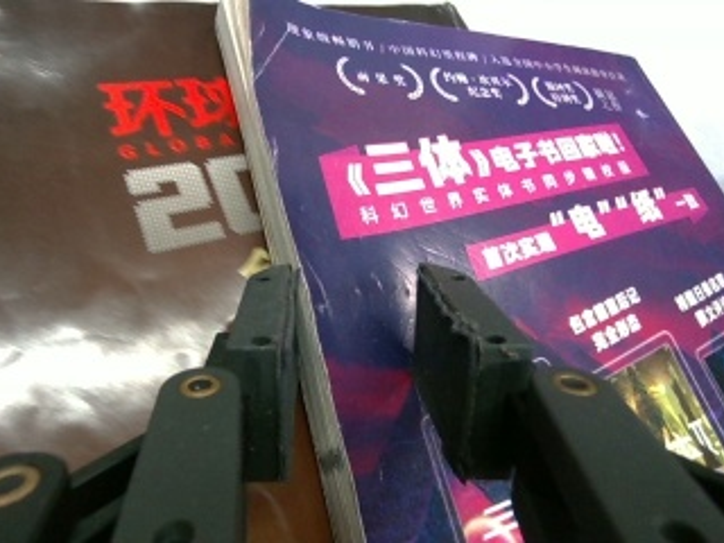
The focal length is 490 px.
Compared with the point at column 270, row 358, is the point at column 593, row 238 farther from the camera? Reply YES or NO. YES
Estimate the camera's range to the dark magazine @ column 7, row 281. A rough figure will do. 0.09 m
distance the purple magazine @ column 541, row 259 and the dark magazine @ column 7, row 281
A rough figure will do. 0.12 m
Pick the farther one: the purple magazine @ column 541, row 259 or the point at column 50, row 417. The purple magazine @ column 541, row 259
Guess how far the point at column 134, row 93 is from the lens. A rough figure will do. 0.12 m
